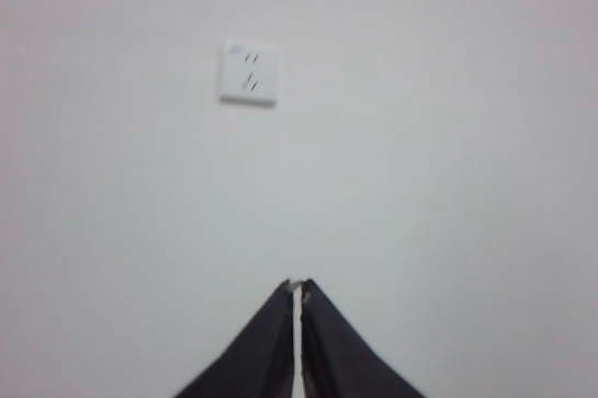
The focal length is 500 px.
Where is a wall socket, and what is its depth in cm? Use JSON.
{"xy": [248, 74], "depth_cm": 74.6}
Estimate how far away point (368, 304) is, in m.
0.79
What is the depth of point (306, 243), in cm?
77.0
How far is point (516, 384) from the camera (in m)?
0.83
